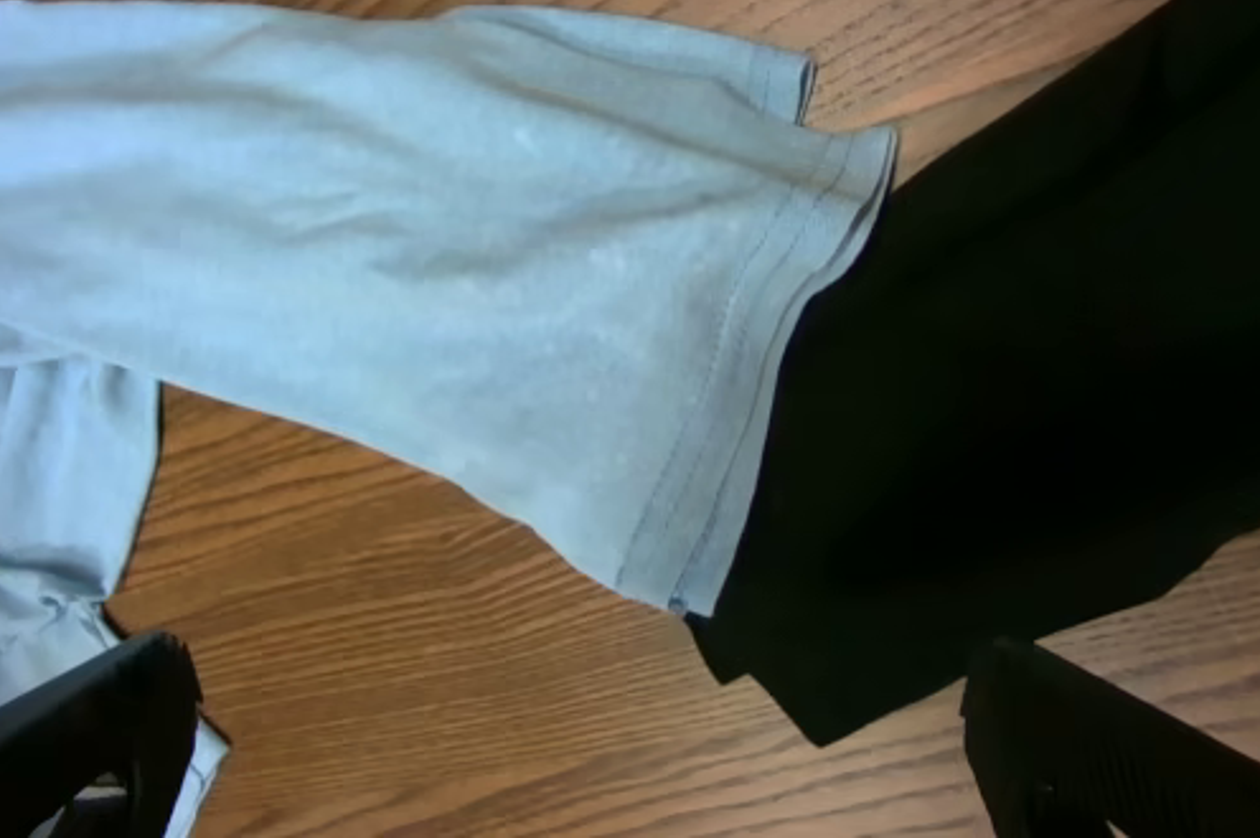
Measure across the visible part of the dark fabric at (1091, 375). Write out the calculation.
True size ~ 11.7 cm
Edges: (977, 135), (1186, 576)
Size in the image = sqrt((1186 - 977)**2 + (576 - 135)**2) = 488 px
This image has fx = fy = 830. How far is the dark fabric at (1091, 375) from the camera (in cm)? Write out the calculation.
Distance from the camera = focal length * true size / size in the image = 830 * 11.7 / 488 = 19.9 cm
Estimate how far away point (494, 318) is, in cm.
22.8
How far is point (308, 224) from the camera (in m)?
0.247
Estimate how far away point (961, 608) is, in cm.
21.0
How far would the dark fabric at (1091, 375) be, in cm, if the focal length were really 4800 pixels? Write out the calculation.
Distance from the camera = focal length * true size / size in the image = 4800 * 11.7 / 488 = 115.1 cm
